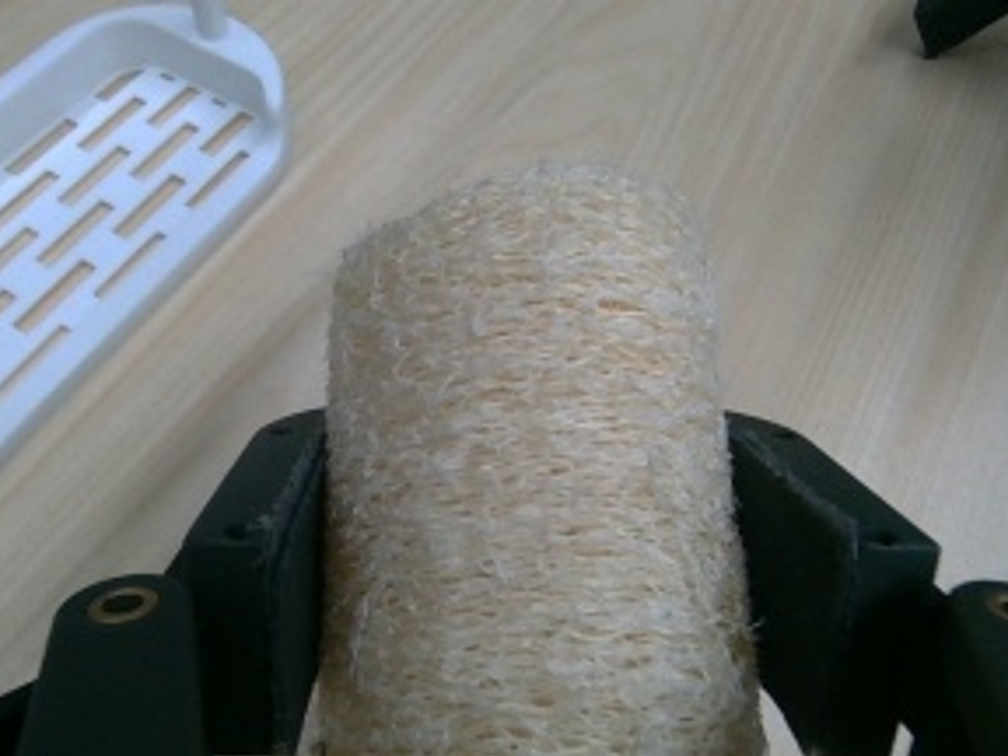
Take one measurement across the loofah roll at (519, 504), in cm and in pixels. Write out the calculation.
Real size ~ 3.6 cm
Opposite edges: (330, 504), (729, 504)
Size in pixels = 729 - 330 = 399 px
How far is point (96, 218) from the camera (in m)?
0.184
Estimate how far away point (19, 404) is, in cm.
15.7
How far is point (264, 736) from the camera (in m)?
0.070
